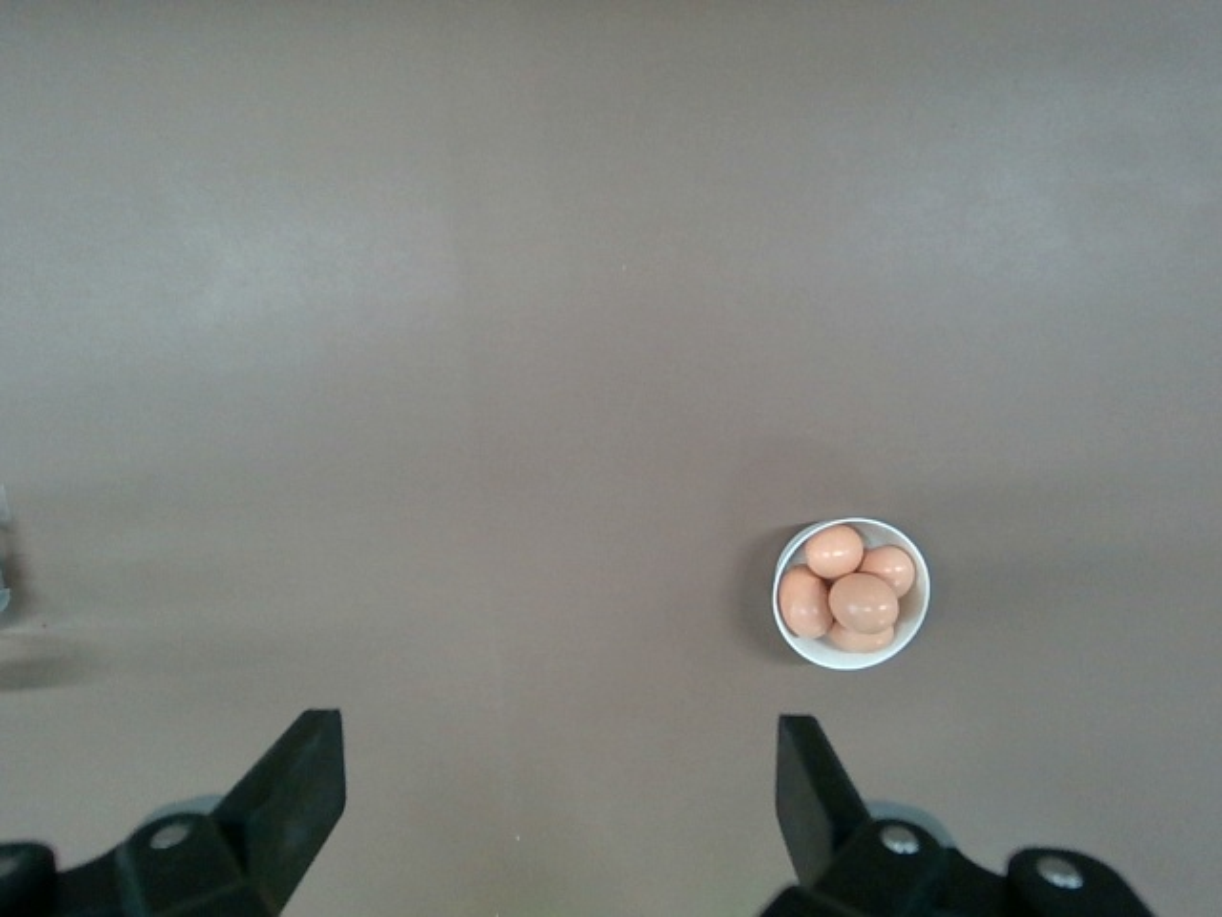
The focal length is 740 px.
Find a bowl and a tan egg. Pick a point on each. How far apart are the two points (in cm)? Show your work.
Bowl: pixel (875, 533), depth ≈ 57.2 cm
Tan egg: pixel (833, 553), depth ≈ 55.0 cm
Difference in the image plane ≈ 4.1 cm
Depth difference = 57.2 - 55.0 = 2.2 cm
Distance = sqrt(difference in the image plane^2 + depth difference^2) = sqrt(4.1^2 + 2.2^2) = 4.7 cm
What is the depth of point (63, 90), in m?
0.539
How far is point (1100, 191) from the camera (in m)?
0.556
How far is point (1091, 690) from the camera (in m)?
0.615
